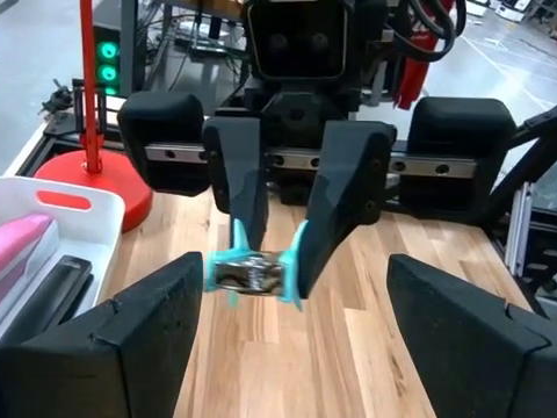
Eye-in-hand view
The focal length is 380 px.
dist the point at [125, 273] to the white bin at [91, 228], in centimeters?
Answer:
6.5 centimeters
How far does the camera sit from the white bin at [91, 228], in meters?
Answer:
0.418 meters
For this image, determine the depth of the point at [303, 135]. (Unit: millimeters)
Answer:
194 millimeters
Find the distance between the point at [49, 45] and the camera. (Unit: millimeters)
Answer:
2460 millimeters
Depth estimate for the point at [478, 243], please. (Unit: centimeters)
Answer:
67.2 centimeters
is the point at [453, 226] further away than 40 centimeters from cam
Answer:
yes
